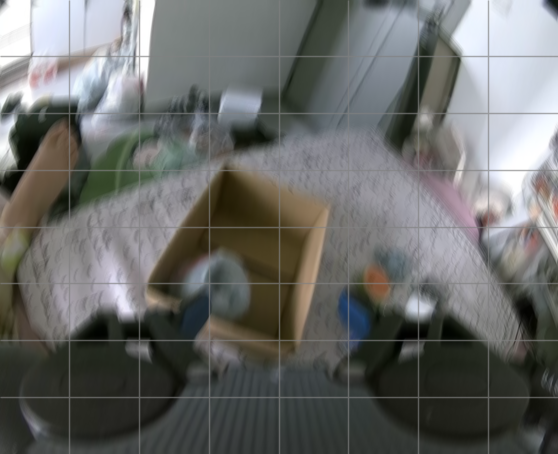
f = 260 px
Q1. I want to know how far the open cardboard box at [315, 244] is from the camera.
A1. 31.1 centimeters or so.

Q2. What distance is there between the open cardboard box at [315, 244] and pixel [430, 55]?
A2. Close to 74.6 centimeters.

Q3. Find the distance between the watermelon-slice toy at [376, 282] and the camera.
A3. That's 36.4 centimeters.

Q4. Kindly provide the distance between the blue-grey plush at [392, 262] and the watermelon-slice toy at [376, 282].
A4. 7.8 centimeters or so.

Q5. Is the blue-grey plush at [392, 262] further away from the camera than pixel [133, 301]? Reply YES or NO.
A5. YES

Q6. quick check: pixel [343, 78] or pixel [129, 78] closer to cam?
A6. Pixel [129, 78] sits closer.

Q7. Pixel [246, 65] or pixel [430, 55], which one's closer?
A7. Pixel [430, 55].

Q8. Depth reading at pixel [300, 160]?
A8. It's 51.1 centimeters away.

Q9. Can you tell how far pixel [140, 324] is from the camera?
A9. The camera is 8.2 centimeters from pixel [140, 324].

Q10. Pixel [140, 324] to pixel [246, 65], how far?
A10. About 150.1 centimeters apart.

